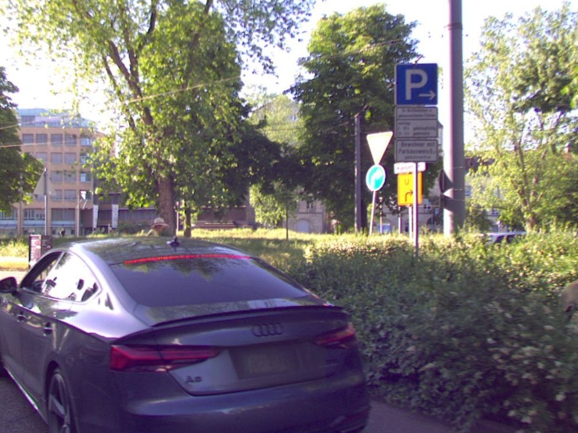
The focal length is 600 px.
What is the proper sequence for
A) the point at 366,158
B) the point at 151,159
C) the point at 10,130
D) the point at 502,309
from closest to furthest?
the point at 502,309
the point at 151,159
the point at 366,158
the point at 10,130

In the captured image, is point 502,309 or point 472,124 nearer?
point 502,309

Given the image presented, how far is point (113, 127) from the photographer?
30.5 m

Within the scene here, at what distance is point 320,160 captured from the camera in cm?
3608

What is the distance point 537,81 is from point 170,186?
2305 centimetres

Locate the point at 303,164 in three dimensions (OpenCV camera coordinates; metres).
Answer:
(0.85, -3.25, 39.38)

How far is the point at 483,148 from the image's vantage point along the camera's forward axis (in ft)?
214

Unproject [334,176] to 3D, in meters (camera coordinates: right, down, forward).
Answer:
(2.48, -2.17, 34.63)

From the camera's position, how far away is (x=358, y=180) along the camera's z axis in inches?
1367

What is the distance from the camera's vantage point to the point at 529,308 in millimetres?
4593

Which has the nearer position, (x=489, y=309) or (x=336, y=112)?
(x=489, y=309)

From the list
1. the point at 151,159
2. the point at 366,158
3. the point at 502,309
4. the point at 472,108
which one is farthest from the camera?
the point at 472,108

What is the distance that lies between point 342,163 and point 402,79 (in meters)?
25.4

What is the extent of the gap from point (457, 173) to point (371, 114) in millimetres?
23820

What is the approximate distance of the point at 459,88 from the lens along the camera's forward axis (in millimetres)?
62685

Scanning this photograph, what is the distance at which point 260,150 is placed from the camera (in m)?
36.2

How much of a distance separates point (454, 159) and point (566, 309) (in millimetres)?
32929

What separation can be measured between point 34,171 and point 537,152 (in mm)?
45576

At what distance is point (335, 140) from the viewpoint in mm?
35519

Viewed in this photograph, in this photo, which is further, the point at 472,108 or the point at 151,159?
the point at 472,108

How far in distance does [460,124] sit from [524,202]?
9.55 meters

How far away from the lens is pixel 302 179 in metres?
37.2

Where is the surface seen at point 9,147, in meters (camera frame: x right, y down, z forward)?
(-23.31, -5.64, 47.71)
